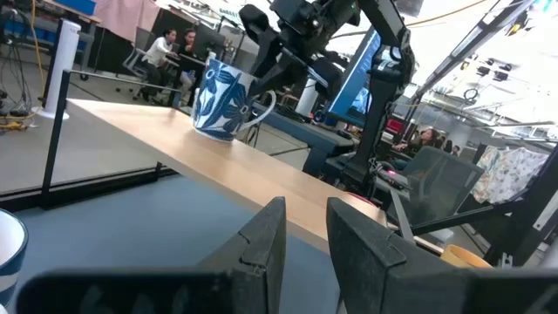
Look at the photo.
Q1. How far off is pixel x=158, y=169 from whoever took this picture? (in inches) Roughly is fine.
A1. 22 inches

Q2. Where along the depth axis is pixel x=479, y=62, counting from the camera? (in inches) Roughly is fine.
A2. 126 inches

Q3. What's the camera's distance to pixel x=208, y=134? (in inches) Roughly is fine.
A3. 17 inches

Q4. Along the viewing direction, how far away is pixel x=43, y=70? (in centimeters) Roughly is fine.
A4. 346 centimeters

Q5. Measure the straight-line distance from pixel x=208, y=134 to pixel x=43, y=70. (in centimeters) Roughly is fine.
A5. 429 centimeters

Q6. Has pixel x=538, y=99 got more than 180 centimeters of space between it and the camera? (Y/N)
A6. Y

